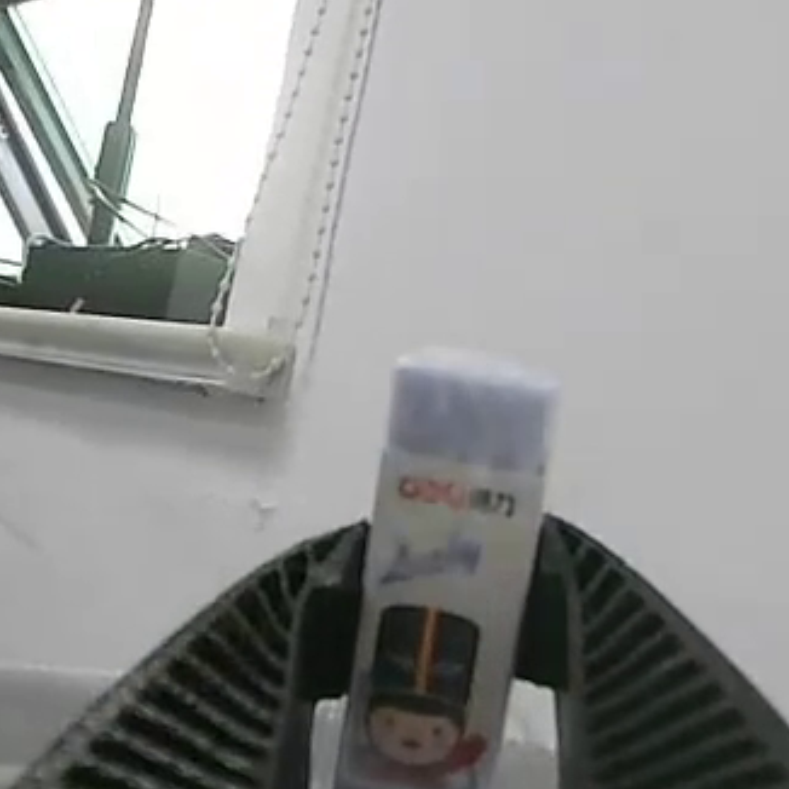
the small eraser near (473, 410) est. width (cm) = 1.2
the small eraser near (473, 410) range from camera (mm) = 119
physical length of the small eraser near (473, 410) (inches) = 0.7
